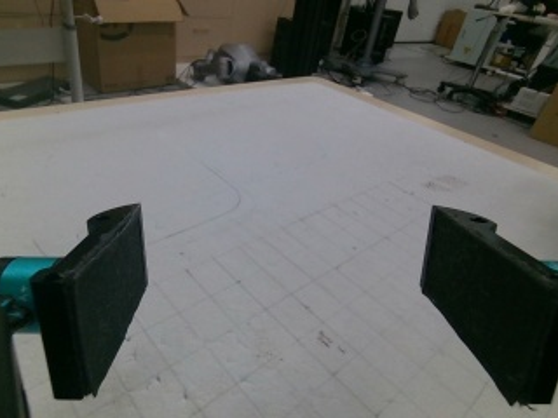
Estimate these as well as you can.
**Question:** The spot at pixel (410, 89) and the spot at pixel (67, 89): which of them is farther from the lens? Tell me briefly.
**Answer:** Probably the spot at pixel (410, 89).

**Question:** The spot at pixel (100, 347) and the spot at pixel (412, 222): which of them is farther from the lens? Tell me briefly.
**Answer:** Probably the spot at pixel (412, 222).

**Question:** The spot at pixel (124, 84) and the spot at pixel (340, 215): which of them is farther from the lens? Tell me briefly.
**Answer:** Probably the spot at pixel (124, 84).

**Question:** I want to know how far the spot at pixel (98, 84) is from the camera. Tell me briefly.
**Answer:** Approximately 7.2ft.

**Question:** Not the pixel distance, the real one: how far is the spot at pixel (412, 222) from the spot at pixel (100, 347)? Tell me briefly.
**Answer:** I get 0.9ft.

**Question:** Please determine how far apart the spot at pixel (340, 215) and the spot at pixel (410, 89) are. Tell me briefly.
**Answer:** Estimated: 11.0ft.

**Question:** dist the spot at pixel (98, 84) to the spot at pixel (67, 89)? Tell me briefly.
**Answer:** The distance is about 0.7ft.

